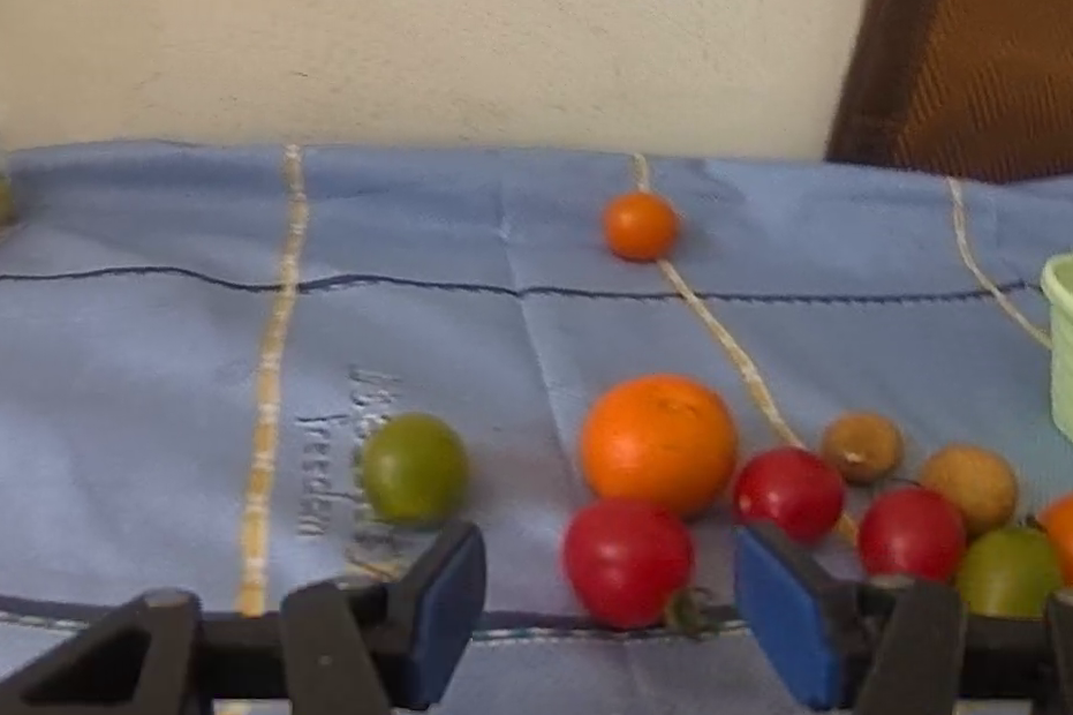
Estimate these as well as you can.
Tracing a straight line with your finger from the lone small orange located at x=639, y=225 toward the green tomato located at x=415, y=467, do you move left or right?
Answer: left
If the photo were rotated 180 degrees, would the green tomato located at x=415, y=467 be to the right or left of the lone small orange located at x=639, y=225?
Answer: right
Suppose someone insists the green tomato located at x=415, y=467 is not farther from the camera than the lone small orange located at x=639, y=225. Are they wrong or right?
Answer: right
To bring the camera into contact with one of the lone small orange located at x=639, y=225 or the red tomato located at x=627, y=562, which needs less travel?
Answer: the red tomato
